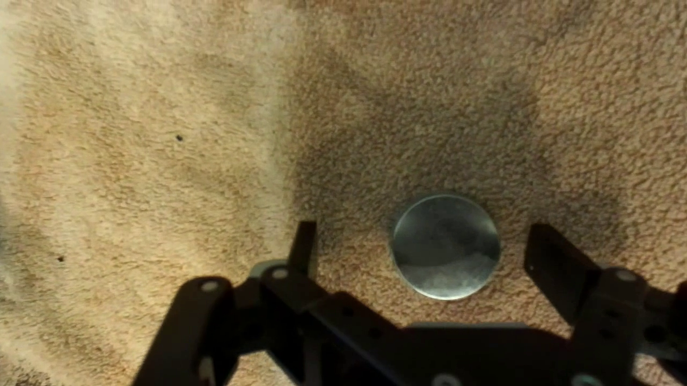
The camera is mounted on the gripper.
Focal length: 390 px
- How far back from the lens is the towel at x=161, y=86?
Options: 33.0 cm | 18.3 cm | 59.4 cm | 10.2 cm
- 18.3 cm
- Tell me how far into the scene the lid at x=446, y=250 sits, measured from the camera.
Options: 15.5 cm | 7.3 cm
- 15.5 cm
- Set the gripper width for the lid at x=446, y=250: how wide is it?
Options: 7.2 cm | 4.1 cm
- 4.1 cm
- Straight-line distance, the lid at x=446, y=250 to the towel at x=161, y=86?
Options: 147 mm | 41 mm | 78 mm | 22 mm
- 147 mm
